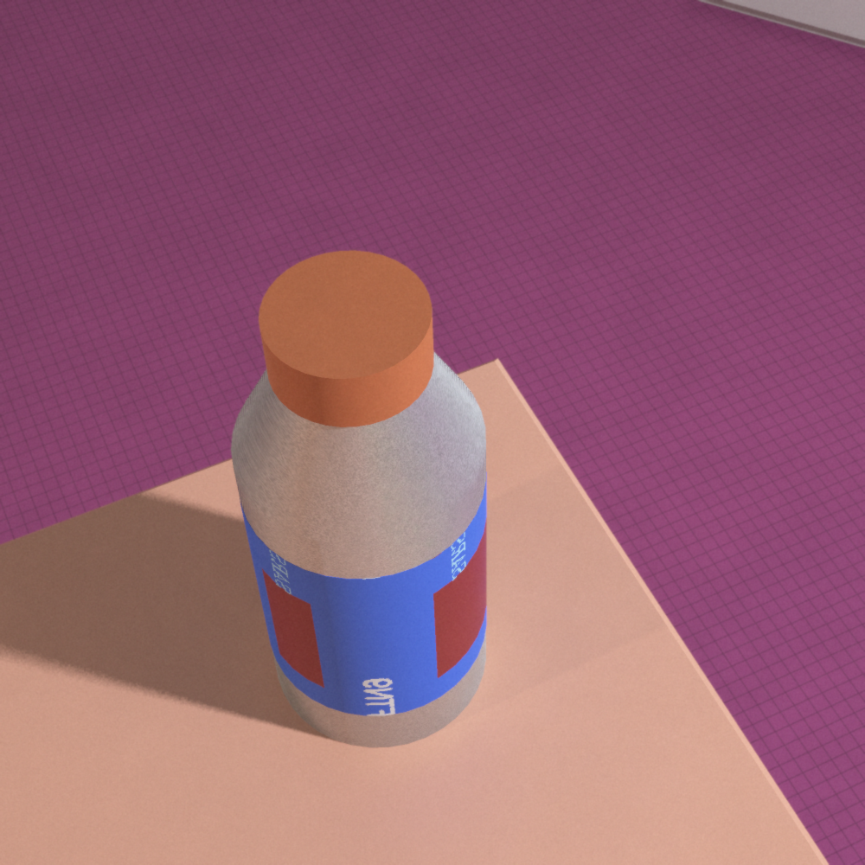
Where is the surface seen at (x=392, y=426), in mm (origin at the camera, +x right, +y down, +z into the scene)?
(-7, -1, 274)

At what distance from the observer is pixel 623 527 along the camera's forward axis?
1297 mm

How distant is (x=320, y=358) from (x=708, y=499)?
1.08 metres

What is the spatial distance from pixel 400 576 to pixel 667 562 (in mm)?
1004

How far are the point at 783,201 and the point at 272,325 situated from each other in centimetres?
133.1

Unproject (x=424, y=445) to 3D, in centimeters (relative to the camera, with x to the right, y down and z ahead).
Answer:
(-0.1, 0.2, 27.9)

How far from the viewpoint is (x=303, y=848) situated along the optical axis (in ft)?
1.09

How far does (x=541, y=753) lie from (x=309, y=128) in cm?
133.8

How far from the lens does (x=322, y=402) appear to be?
0.873 feet

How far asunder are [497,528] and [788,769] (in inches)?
33.35

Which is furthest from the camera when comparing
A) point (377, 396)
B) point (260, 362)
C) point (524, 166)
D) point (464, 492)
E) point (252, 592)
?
point (524, 166)

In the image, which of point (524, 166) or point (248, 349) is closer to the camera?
point (248, 349)

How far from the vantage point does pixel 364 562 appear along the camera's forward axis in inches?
11.31

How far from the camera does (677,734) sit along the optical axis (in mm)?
345

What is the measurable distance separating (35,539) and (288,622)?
3.81 inches

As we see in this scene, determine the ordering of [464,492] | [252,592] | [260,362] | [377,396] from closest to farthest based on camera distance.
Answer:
[377,396] < [464,492] < [252,592] < [260,362]

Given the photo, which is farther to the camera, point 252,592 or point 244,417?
point 252,592

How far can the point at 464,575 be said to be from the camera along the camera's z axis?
30.9 cm

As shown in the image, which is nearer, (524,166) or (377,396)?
(377,396)

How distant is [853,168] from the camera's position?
155.6 cm

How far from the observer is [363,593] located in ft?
0.97

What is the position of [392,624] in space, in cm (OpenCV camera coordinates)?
(-0.8, 3.7, 30.5)

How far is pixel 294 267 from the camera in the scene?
27.6cm
